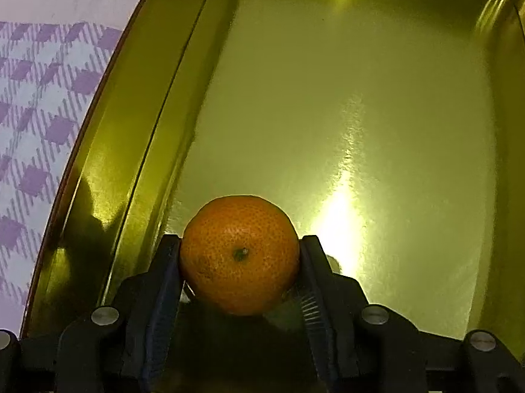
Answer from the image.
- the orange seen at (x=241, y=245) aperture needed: 0.04 meters.
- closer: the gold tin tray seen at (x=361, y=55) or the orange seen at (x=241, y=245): The orange.
